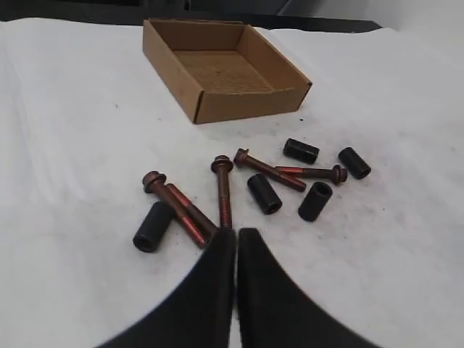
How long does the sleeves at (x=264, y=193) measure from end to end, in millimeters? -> It measures roughly 36 mm.
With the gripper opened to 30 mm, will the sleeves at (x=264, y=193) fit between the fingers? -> yes
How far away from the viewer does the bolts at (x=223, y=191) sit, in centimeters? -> Around 29.3 cm.
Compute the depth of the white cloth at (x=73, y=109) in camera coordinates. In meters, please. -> That's 0.327 m.
